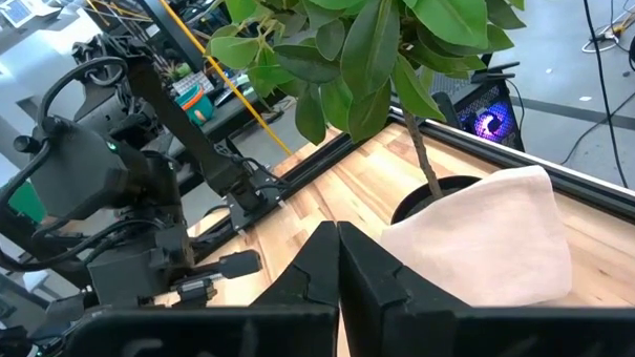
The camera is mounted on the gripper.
Which object, the spot at [97, 259] or the plant at [374, 48], has more distance to the camera?
the spot at [97, 259]

Given the spot at [588, 34] and the spot at [454, 222], return the one closer to the camera.
the spot at [454, 222]

which is deeper the spot at [619, 46] or the spot at [23, 53]
the spot at [23, 53]

What distance is the spot at [549, 32] from the camera at? Roughly is fine. Say it as you would aloud.
two hundred forty-eight centimetres

So how far is the spot at [23, 53] from the plant at [374, 48]? Roughly is fine. Say it as you would aloud.
five hundred twenty-one centimetres

